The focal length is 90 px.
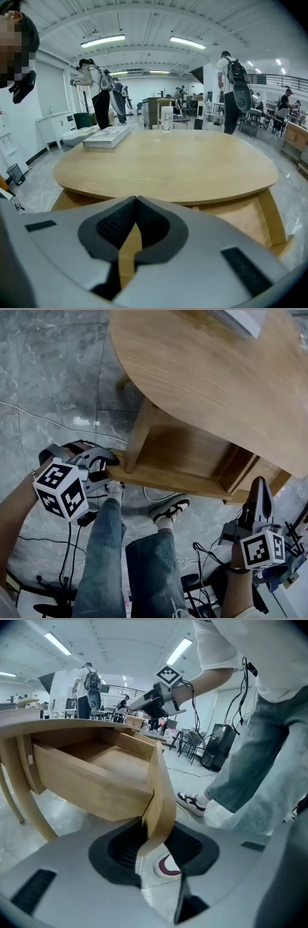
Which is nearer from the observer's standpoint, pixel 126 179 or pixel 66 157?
pixel 126 179

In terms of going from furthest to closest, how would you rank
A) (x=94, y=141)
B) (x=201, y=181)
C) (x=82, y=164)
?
(x=94, y=141)
(x=82, y=164)
(x=201, y=181)

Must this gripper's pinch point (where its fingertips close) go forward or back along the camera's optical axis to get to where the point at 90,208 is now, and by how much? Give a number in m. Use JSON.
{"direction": "back", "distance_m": 0.032}

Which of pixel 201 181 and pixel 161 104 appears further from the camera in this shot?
pixel 161 104

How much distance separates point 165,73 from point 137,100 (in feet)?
7.607

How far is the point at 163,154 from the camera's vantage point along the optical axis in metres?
0.319

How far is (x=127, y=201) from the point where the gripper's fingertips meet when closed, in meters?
0.014

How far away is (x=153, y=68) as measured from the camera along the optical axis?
383.3cm

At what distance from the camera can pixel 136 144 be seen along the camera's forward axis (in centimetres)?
39.8

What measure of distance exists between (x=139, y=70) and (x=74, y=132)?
490.4cm

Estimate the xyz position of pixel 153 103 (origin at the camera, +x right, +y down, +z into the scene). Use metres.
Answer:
(0.006, -0.981, 1.648)

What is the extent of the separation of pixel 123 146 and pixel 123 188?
0.720ft

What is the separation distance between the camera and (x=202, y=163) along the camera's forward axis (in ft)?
0.902

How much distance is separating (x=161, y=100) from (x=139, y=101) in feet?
14.848

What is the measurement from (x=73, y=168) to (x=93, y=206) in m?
0.255

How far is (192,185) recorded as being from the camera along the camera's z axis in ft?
0.662

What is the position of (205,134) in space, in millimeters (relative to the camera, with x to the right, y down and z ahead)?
(315, -115, 525)

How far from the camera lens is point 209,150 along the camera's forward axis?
0.347 meters

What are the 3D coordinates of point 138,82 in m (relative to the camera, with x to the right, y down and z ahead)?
(-0.734, -4.128, 4.325)

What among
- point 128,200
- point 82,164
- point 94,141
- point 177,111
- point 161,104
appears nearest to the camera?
point 128,200

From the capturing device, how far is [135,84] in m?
4.373

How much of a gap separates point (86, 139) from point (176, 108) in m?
3.633

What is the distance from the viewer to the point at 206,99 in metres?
3.849

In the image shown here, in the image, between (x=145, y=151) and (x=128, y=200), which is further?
(x=145, y=151)

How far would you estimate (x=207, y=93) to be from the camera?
368.3cm

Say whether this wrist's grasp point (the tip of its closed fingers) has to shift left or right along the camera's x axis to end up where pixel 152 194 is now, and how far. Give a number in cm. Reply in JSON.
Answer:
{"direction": "right", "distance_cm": 2.5}

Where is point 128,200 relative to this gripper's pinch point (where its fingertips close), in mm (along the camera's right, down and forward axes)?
(-1, 4, -11)
